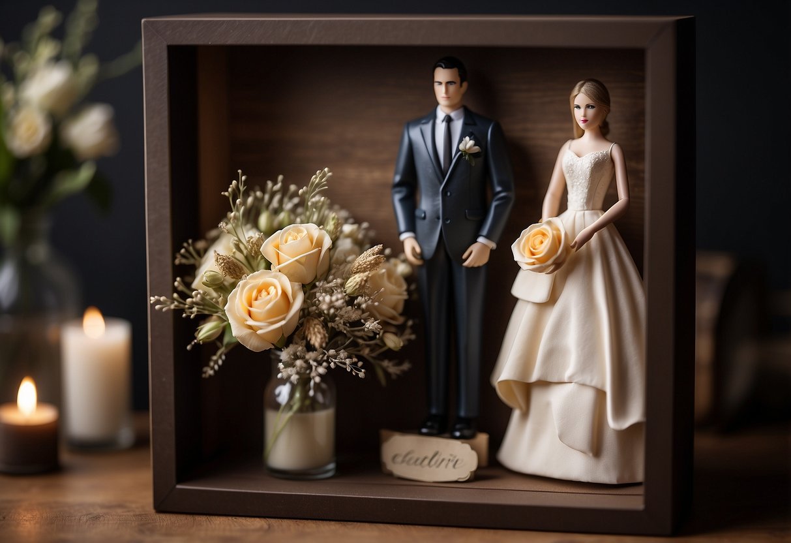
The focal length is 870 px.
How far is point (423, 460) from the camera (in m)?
0.97
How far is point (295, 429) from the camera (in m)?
0.98
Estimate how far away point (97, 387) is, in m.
1.23
